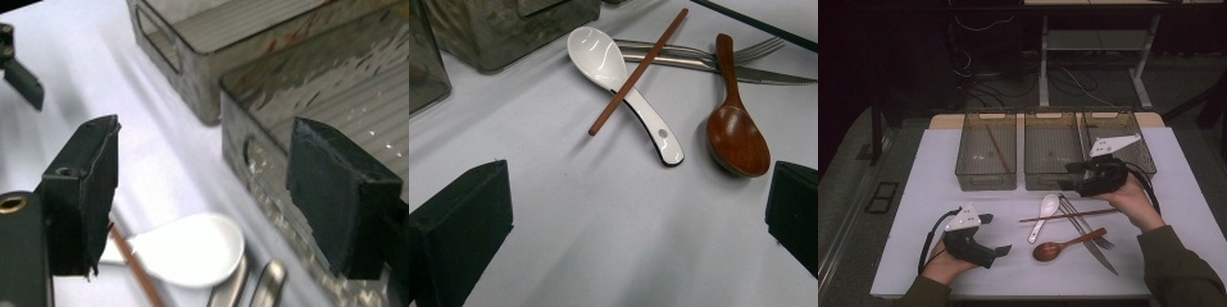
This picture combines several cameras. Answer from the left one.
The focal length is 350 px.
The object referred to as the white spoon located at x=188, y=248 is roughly 6 centimetres long.
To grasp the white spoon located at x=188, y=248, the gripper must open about 4 centimetres.
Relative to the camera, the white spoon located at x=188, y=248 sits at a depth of 21 centimetres.
